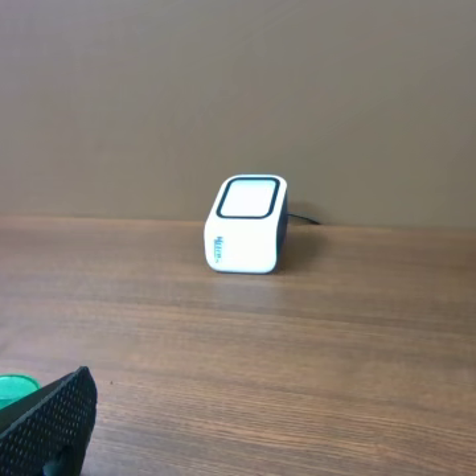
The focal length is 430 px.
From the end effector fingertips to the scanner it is 424 mm.
